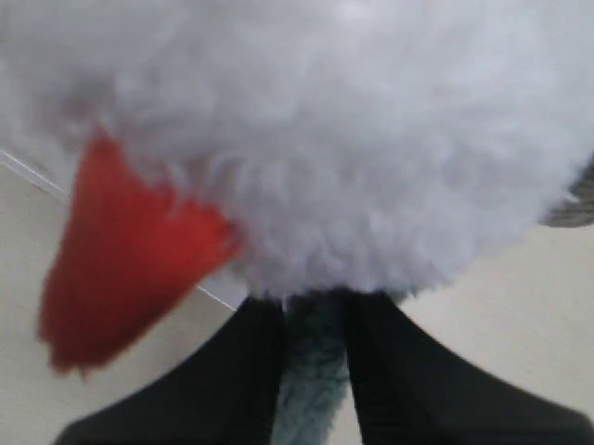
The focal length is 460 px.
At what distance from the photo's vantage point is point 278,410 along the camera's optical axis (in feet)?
0.381

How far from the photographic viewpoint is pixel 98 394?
218 mm

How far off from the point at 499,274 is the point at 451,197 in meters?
0.231

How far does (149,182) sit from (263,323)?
0.138 ft

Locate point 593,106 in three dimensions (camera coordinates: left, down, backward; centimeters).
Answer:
(-4.4, -1.4, -6.8)

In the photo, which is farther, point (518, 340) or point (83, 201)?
point (518, 340)

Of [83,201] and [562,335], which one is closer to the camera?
[83,201]

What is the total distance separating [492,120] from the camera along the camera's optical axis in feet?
0.200

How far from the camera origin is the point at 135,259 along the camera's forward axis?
6.2 cm

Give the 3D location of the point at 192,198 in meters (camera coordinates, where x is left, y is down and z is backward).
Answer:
(0.014, -0.001, -0.061)

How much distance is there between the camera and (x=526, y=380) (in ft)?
0.923

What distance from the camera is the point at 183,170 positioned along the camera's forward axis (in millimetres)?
60

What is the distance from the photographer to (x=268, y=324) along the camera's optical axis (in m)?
0.093

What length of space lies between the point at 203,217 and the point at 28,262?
18.1 centimetres

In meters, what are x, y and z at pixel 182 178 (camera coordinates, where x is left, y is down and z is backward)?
(0.015, -0.003, -0.060)

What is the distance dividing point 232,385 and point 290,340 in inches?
1.78

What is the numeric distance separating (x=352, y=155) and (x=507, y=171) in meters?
0.024

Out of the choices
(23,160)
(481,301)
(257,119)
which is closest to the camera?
(257,119)

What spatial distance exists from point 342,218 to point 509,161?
0.025 meters

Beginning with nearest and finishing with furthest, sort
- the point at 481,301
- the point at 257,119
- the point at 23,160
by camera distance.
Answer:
the point at 257,119, the point at 23,160, the point at 481,301

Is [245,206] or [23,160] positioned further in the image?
[23,160]

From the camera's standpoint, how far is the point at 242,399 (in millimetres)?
62

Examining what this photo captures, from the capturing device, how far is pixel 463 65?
0.057 meters
